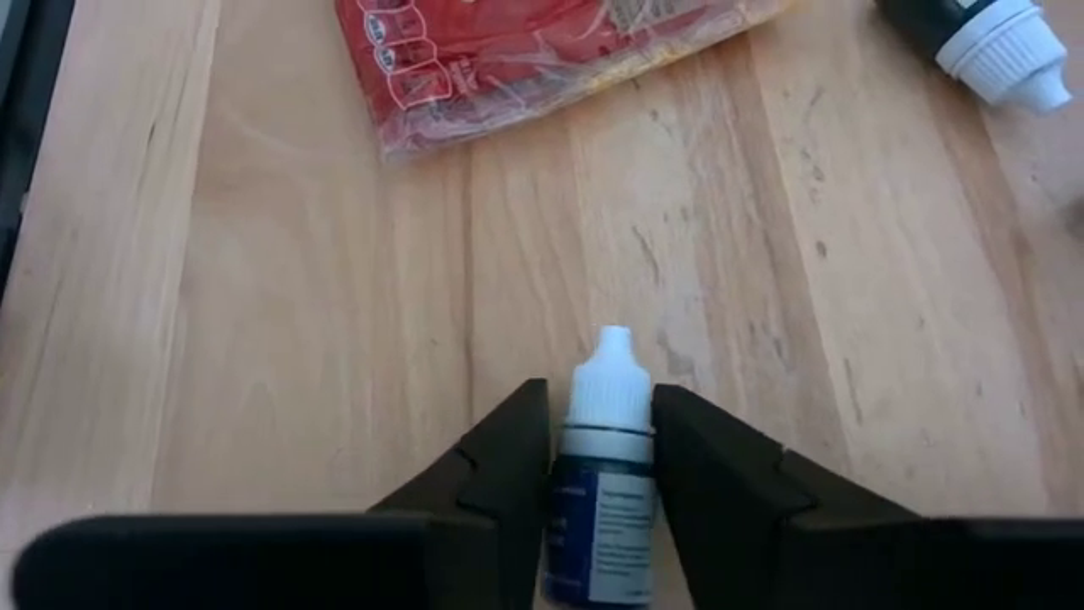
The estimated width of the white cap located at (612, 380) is 13 millimeters.
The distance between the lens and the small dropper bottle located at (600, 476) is 86 millimeters.
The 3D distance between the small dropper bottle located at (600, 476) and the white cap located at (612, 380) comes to 16 millimeters.
